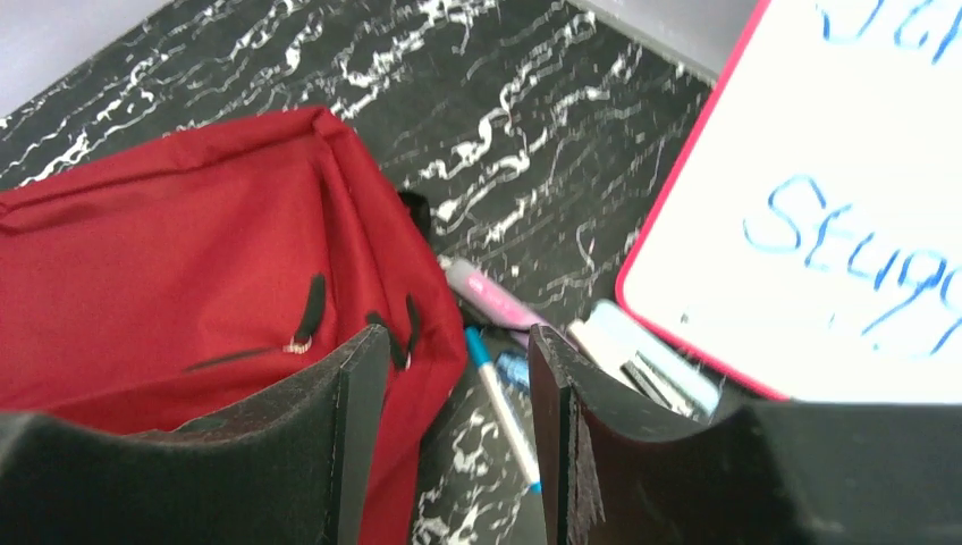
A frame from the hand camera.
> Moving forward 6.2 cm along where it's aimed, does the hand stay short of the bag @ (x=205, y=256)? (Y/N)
Y
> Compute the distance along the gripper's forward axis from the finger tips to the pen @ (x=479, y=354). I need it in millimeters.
Projected onto the approach axis, the distance from the fingertips to the pen @ (x=479, y=354) comes to 107 mm.
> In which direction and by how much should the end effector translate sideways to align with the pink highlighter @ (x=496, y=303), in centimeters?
The off-center distance of the pink highlighter @ (x=496, y=303) from the gripper centerline is 2.0 cm to the right.
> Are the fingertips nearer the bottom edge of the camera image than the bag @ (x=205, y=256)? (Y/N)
Y.
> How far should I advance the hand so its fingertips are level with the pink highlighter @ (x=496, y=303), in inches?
The approach depth from the fingertips to the pink highlighter @ (x=496, y=303) is about 5.5 in.
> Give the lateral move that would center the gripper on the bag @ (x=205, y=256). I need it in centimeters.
The TCP must translate sideways to align with the bag @ (x=205, y=256), by 17.6 cm to the left.
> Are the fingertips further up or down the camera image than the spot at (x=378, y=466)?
In the camera image, the fingertips appear further up.
